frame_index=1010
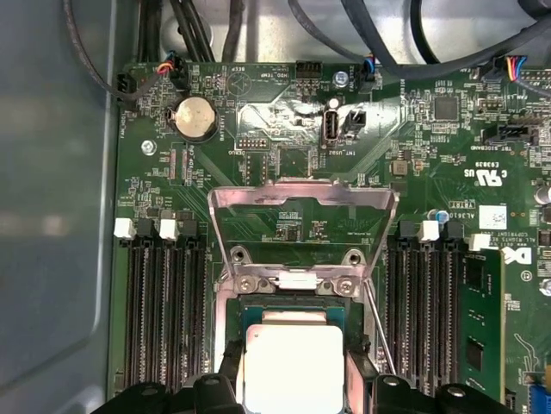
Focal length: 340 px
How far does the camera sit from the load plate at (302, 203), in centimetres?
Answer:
16.7cm.
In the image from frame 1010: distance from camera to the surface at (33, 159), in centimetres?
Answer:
11.7cm.
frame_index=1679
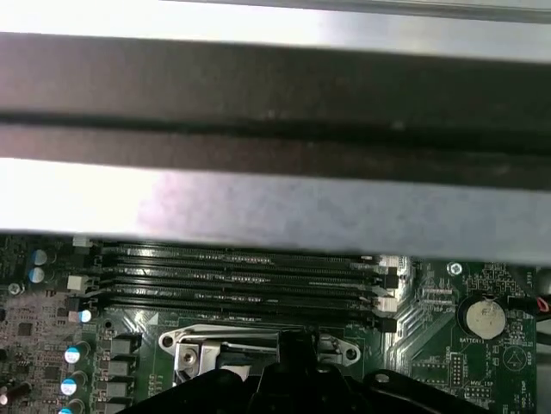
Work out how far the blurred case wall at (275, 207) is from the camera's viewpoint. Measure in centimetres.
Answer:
3.0cm.
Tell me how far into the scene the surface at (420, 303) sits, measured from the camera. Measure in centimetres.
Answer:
17.8cm.
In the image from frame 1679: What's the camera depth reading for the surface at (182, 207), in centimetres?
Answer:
3.0cm.
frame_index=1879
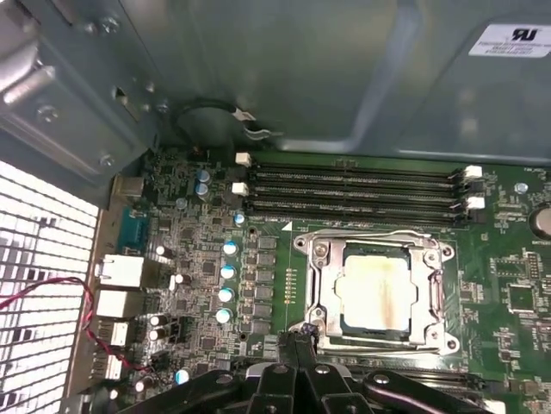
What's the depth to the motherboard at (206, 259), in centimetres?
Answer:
22.3cm.
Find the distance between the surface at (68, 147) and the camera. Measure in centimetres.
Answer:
14.7cm.
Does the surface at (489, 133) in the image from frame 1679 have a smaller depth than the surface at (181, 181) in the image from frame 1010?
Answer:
Yep.
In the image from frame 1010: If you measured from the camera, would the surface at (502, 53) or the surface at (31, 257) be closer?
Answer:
The surface at (31, 257).
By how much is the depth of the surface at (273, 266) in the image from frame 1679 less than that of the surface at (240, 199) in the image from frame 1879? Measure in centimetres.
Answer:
3.8cm.
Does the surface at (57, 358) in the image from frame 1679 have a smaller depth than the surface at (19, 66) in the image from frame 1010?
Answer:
Nope.
